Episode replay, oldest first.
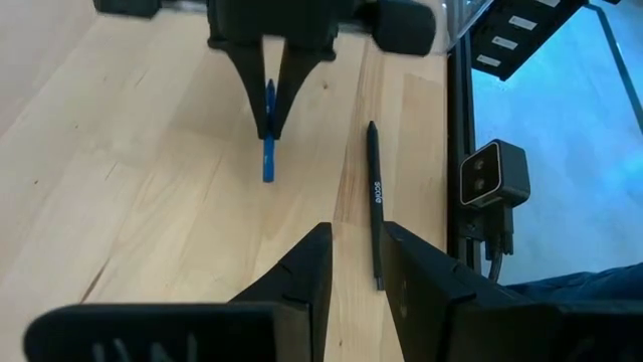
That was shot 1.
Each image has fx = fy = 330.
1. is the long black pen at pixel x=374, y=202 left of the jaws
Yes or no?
No.
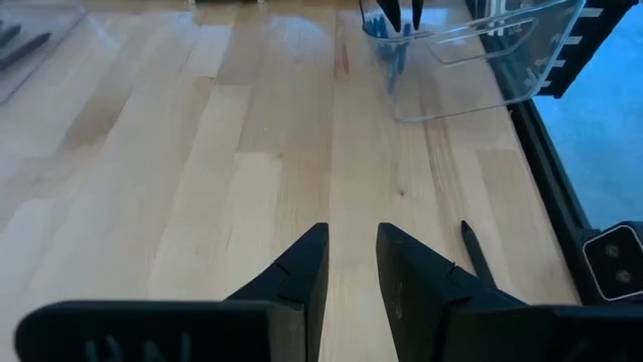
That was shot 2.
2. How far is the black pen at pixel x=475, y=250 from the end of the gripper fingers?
0.190m.
